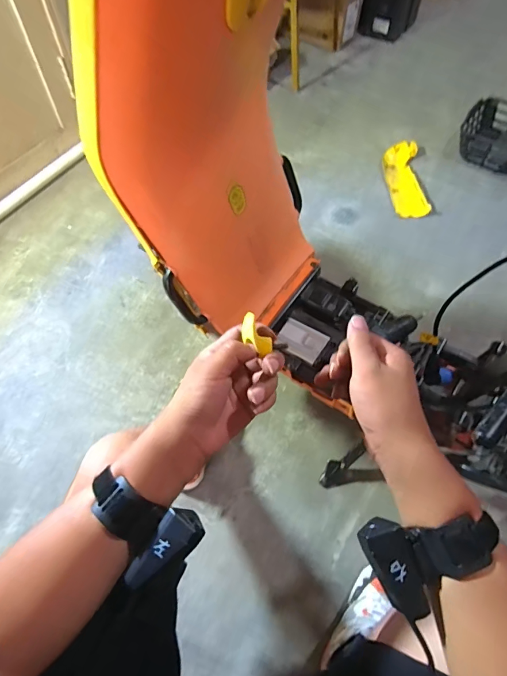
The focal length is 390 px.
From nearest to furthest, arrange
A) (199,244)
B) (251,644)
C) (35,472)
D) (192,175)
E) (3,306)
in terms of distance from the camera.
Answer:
1. (192,175)
2. (199,244)
3. (251,644)
4. (35,472)
5. (3,306)

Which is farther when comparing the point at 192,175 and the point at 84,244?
the point at 84,244

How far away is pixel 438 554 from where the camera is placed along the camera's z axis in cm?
29.0

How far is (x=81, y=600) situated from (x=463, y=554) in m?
0.295

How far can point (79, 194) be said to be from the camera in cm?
128.9

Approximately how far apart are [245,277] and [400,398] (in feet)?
1.480

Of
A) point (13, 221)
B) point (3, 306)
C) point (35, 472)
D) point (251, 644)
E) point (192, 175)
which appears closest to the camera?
point (192, 175)

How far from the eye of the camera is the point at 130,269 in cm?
116.2

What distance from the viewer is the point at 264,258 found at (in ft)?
2.392

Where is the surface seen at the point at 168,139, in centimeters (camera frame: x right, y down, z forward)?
(-9.6, -22.5, 44.3)

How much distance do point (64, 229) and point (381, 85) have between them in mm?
1589

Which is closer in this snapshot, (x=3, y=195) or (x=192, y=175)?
(x=192, y=175)

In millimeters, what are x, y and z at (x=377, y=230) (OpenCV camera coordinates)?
(411, -354, 1291)

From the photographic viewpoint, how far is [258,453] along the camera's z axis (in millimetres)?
859

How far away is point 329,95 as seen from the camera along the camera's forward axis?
180.3cm

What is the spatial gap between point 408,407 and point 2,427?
2.942ft

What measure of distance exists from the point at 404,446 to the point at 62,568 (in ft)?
0.926

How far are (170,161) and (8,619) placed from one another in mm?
466

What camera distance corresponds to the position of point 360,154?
153.6 cm

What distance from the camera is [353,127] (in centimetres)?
165.7

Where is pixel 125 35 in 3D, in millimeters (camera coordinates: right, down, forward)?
(-104, -245, 317)

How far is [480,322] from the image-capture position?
107.8cm

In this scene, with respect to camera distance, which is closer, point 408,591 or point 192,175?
point 408,591
